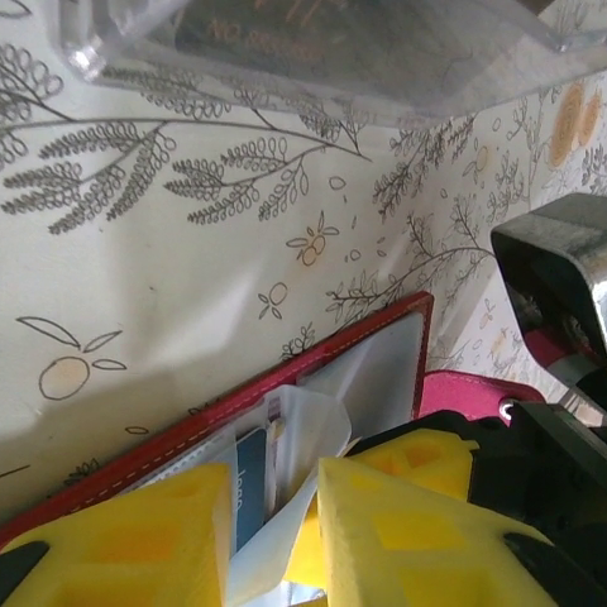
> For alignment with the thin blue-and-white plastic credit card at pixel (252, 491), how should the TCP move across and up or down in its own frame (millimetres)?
5 left, 25 down
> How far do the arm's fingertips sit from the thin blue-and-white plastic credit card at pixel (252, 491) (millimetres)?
34
